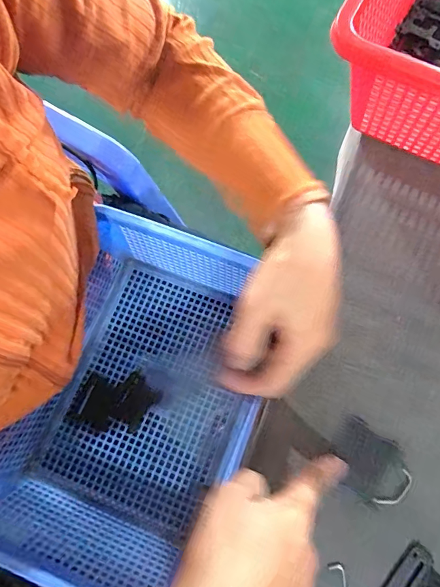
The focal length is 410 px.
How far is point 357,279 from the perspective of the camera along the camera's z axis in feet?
1.143

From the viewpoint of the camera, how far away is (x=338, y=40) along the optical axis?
0.863 ft

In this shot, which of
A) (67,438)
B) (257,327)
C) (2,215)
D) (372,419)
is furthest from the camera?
(67,438)

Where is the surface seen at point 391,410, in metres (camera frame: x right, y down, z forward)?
(0.137, 0.092, 0.329)

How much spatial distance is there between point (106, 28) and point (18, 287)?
0.164m

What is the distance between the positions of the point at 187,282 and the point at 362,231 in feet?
0.721

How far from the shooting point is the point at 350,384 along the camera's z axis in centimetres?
33.5

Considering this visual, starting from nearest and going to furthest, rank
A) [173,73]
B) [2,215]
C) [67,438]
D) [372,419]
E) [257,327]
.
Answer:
[2,215] < [257,327] < [173,73] < [372,419] < [67,438]

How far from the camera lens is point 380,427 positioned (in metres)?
0.326

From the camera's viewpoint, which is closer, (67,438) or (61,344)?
(61,344)

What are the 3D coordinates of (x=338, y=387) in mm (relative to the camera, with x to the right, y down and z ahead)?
(97, 75, 336)

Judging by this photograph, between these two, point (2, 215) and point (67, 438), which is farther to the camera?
point (67, 438)

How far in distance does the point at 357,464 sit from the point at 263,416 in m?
0.079

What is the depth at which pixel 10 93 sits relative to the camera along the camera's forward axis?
0.197 meters

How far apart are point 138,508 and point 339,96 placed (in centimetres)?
135.0

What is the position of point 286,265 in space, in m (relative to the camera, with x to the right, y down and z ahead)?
(0.041, -0.017, 0.248)

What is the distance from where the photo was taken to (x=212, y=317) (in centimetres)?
48.6

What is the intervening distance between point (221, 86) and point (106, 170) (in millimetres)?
264

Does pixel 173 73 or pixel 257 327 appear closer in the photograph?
pixel 257 327

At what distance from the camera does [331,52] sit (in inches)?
50.26

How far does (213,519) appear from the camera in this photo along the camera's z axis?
234mm

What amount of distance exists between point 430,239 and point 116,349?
1.162ft

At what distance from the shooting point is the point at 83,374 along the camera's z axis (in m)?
0.489
